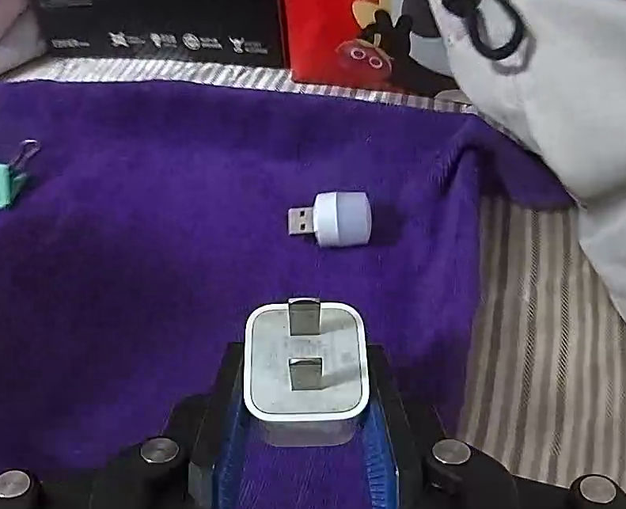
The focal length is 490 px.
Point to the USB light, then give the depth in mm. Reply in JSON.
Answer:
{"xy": [336, 218], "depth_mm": 200}

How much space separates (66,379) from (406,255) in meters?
0.16

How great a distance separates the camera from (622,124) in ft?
0.45

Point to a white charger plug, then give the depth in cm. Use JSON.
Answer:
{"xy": [305, 369], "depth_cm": 9.8}

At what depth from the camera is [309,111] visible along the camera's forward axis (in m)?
0.23

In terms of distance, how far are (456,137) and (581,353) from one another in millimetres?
109

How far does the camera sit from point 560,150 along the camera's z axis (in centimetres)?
14.8

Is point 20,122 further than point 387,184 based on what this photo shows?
Yes

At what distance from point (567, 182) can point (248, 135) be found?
6.08 inches

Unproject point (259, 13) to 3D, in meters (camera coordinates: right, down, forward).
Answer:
(-0.033, -0.148, 0.272)

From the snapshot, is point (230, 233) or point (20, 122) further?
point (20, 122)

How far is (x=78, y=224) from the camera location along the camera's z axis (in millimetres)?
234

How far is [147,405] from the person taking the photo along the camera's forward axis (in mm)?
179

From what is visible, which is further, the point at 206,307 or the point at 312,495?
the point at 206,307

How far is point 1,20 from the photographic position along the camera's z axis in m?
0.30

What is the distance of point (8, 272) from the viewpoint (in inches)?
8.60

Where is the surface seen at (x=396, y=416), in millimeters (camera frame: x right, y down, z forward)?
(16, 30, 87)

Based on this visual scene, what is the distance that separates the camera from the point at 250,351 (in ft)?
0.34

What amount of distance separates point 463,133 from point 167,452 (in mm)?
175
